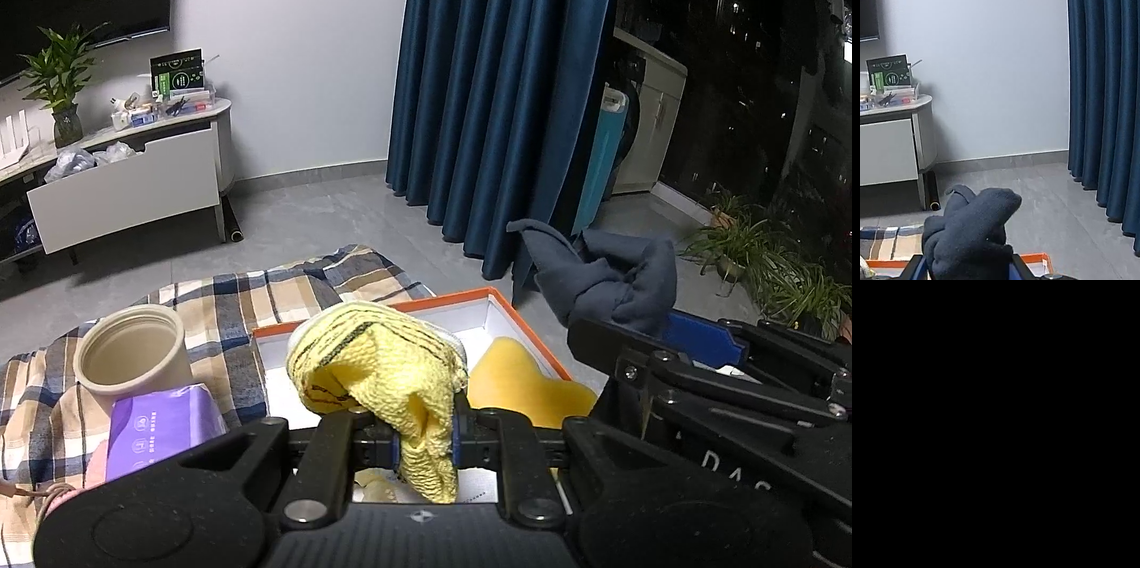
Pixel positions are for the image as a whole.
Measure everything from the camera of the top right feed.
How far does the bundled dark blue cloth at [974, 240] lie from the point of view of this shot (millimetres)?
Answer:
120 millimetres
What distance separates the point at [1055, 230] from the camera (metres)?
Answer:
1.258 metres
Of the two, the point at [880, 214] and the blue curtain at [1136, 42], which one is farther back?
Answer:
the point at [880, 214]
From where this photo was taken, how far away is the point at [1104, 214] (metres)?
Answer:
1.348 metres
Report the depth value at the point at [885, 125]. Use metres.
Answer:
1.192 metres
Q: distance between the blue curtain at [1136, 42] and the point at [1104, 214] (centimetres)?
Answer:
69.7 centimetres
